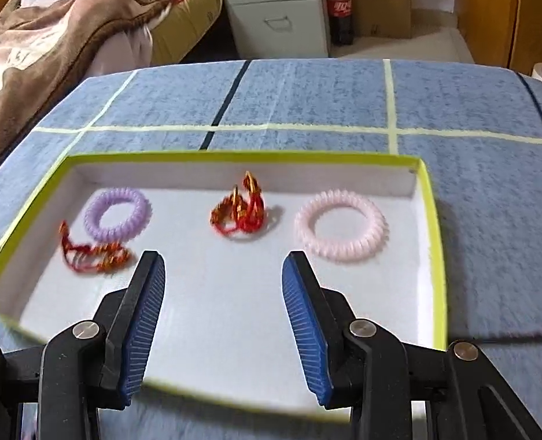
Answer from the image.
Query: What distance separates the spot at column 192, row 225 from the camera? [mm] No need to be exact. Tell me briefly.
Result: 237 mm or so.
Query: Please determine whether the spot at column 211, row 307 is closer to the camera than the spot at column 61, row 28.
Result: Yes.
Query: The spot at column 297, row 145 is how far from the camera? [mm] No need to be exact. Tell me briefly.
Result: Looks like 274 mm.
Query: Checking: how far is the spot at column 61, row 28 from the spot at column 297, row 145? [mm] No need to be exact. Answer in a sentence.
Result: The distance is about 1121 mm.
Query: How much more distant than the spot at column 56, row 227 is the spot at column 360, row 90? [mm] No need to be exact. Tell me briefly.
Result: by 52 mm
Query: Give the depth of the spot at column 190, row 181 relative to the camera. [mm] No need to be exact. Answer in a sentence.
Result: I'd say 253 mm.
